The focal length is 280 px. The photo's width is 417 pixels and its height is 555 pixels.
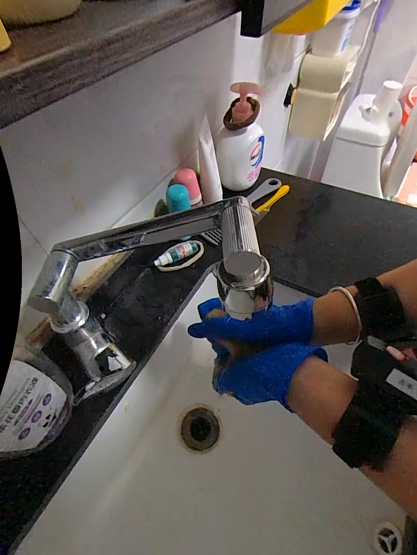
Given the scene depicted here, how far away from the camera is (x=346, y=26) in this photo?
699mm

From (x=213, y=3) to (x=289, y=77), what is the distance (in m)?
0.634

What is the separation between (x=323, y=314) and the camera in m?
0.303

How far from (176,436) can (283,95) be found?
84.0cm

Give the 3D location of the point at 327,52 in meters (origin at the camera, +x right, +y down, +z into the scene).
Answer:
(0.332, -0.627, 0.768)

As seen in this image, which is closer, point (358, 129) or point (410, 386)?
point (410, 386)

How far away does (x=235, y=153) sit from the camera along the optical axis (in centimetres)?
46.8

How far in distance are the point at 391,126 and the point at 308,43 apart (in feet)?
1.679

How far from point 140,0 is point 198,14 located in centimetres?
4.0

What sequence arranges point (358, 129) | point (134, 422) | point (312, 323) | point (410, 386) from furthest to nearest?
point (358, 129), point (134, 422), point (312, 323), point (410, 386)

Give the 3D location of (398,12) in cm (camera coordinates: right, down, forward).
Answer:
(70.2, -98.4, 102.4)

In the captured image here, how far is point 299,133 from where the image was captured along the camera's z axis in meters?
0.866

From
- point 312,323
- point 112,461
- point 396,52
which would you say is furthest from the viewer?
point 396,52

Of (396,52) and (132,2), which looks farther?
(396,52)

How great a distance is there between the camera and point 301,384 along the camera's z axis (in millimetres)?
256

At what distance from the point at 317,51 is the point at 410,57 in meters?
0.756

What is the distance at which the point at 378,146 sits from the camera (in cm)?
98.1

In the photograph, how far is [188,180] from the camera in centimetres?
41.7

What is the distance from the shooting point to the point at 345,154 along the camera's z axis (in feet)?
3.382

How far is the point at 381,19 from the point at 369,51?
100 millimetres

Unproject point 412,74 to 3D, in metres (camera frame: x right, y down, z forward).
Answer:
(0.913, -0.907, 1.236)

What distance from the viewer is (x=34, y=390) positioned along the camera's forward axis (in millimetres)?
251

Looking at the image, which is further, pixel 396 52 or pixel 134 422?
pixel 396 52
